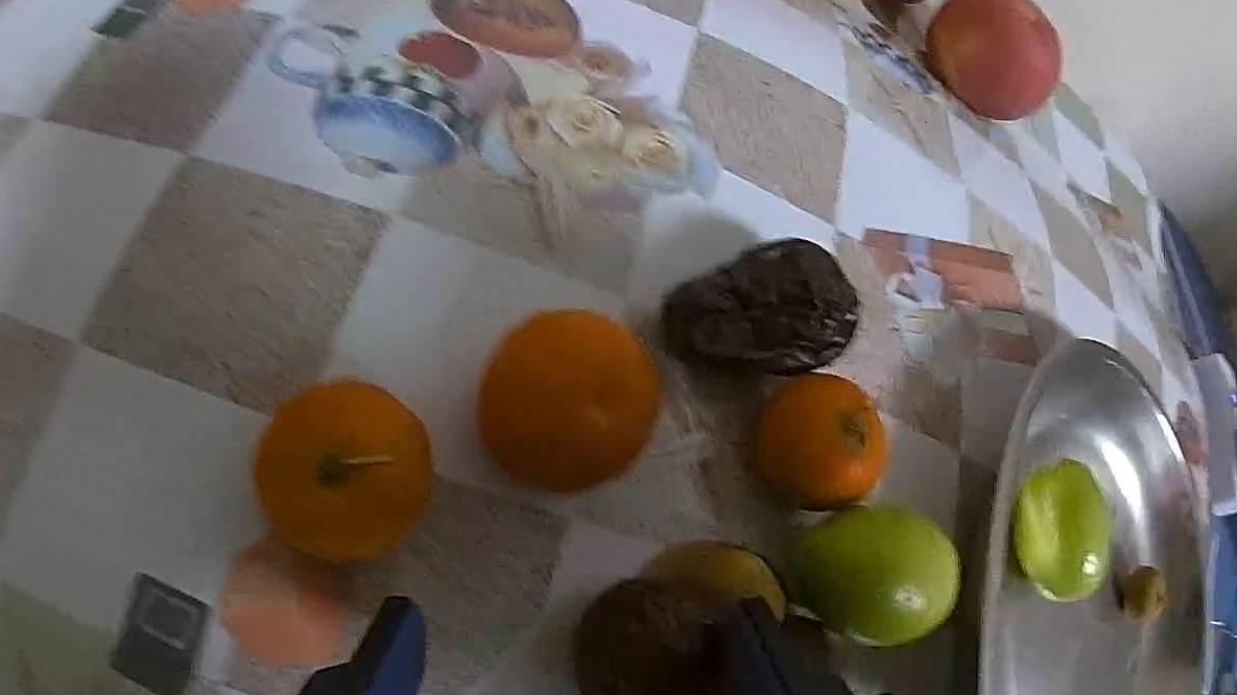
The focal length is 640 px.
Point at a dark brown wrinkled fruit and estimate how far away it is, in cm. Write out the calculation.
Location: (780, 311)
Edge pixels: (734, 261), (790, 374)
Apparent size = √((790 − 734)² + (374 − 261)²) = 126 px
Real size ≈ 3.3 cm
Depth = focal length × real size ÷ apparent size = 640 × 3.3 ÷ 126 = 16.8 cm
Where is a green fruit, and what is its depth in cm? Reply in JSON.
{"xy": [879, 570], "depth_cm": 13.8}
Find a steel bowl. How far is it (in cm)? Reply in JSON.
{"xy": [1093, 688], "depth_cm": 20.2}
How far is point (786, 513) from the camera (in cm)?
17.1
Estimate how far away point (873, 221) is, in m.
0.207
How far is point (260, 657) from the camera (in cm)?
12.4
